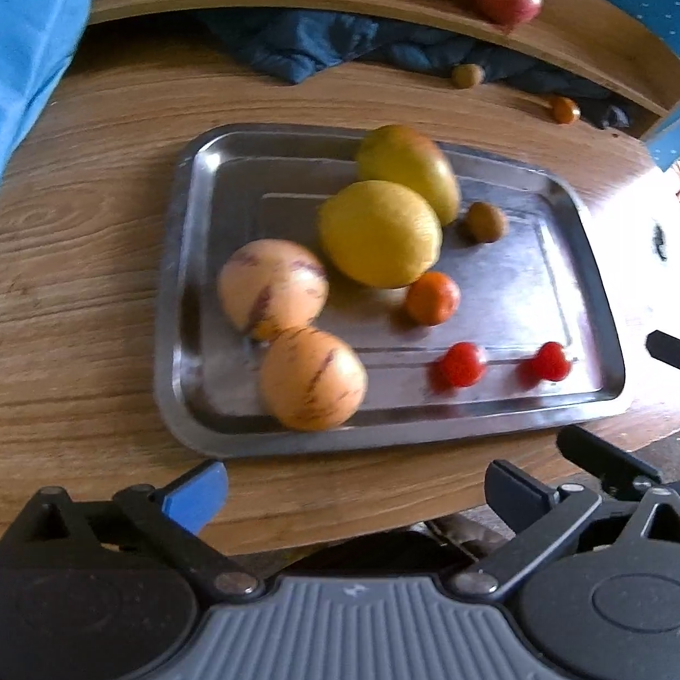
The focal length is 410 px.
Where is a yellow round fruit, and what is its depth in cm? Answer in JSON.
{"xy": [378, 229], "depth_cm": 18.8}
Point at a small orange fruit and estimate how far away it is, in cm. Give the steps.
Pixel: (433, 297)
Opposite edges: (412, 319), (452, 279)
Size in the image = sqrt((452 - 412)^2 + (319 - 279)^2) = 57 px
Real size: about 3.1 cm
Distance from the camera = focal length * real size / size in the image = 410 * 3.1 / 57 = 22.3 cm
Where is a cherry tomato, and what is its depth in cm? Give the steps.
Pixel: (464, 364)
Opposite edges: (447, 381), (480, 347)
Size in the image = sqrt((480 - 447)^2 + (381 - 347)^2) = 47 px
Real size: about 2.6 cm
Distance from the camera = focal length * real size / size in the image = 410 * 2.6 / 47 = 22.7 cm
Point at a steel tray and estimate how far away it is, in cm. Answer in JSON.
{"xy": [252, 182], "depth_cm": 23.2}
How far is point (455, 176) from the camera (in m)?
0.274
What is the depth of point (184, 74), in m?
0.248
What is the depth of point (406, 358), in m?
0.224
